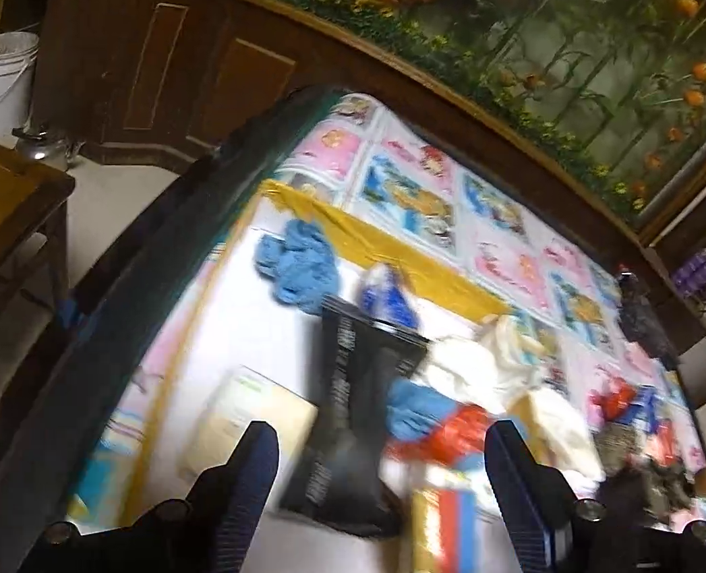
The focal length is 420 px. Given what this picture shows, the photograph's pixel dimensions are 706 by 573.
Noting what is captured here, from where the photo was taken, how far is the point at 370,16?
3.572 feet

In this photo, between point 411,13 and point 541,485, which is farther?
point 411,13

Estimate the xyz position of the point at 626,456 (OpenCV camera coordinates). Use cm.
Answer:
(23.9, 14.6, 28.5)

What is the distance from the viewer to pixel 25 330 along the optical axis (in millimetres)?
733

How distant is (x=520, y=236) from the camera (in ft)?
1.894

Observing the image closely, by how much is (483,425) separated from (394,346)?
65 millimetres

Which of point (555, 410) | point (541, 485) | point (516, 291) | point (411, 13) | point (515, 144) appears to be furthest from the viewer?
point (515, 144)

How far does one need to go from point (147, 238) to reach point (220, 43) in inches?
47.10

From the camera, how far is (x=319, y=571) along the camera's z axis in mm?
158

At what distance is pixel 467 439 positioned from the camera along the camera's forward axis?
194mm

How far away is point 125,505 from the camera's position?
0.141 metres

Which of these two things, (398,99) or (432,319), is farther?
(398,99)

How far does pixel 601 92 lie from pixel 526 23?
36.2 centimetres

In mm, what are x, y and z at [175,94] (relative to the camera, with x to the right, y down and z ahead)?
(-620, -674, 1245)

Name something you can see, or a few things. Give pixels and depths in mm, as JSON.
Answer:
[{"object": "striped packet", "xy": [442, 553], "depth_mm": 157}, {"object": "black pouch", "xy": [355, 418], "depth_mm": 187}]

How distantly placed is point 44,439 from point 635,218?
1.762 m

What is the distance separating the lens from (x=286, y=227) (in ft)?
0.846

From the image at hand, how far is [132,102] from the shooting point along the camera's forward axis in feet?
3.924
